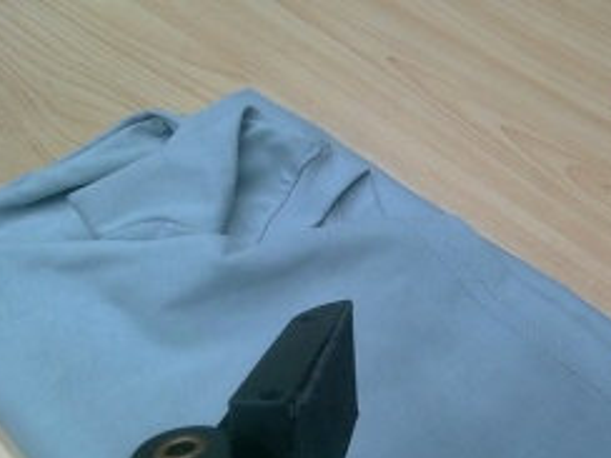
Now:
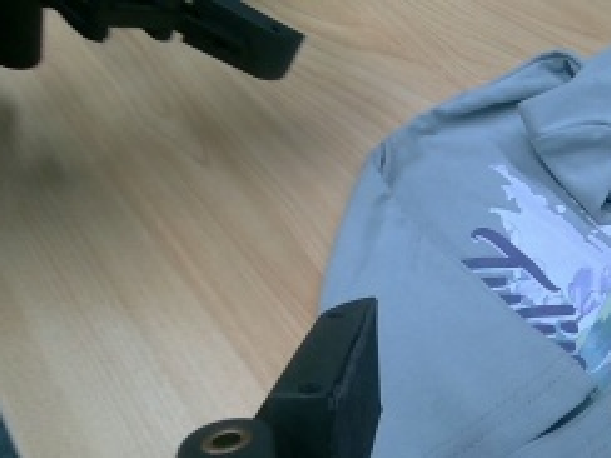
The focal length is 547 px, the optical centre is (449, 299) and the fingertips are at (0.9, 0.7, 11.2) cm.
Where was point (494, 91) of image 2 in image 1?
[65, 171]
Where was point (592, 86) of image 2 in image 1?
[159, 167]
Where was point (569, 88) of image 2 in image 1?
[133, 171]
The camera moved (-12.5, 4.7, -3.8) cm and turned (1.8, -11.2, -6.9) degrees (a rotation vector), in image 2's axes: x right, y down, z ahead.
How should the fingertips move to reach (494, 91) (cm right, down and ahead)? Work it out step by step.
Same point in image 1: (65, 171)
Lens distortion: small
With the camera's turn undone = (65, 171) rotated by (-1.8, 11.2, 6.9) degrees = (223, 167)
Disparity in x = 223 - 494 = -271 px
Pixels from centre = 223 - 449 = -226 px
Depth = (focal length * move right - pixels from centre * move ahead) / disparity = (547 * (-12.5) - (-226) * (-3.8)) / (-271) = (-6837.5 - 858.8) / (-271) = -7696.3 / (-271) = 28.4 cm
Right of the camera = (x - centre x) * depth / focal length = (494 - 449) * 28.4 / 547 = 2.3 cm
Down from the camera = (y - centre y) * depth / focal length = (91 - 299) * 28.4 / 547 = -10.8 cm
From the fingertips = (right, down, depth) - fingertips = (2.3, -10.8, 28.4) - (0.9, 0.7, 11.2) = (1.4, -11.5, 17.2) cm
Between the fingers? no
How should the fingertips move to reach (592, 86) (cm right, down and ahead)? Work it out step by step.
Same point in image 1: (159, 167)
Lens distortion: small
With the camera's turn undone = (159, 167) rotated by (-1.8, 11.2, 6.9) degrees = (301, 169)
Disparity in x = 301 - 592 = -291 px
Pixels from centre = 301 - 449 = -148 px
Depth = (focal length * move right - pixels from centre * move ahead) / disparity = (547 * (-12.5) - (-148) * (-3.8)) / (-291) = (-6837.5 - 562.4) / (-291) = -7399.9 / (-291) = 25.4 cm
Right of the camera = (x - centre x) * depth / focal length = (592 - 449) * 25.4 / 547 = 6.6 cm
Down from the camera = (y - centre y) * depth / focal length = (86 - 299) * 25.4 / 547 = -9.9 cm
From the fingertips = (right, down, depth) - fingertips = (6.6, -9.9, 25.4) - (0.9, 0.7, 11.2) = (5.7, -10.6, 14.2) cm
Between the fingers? no
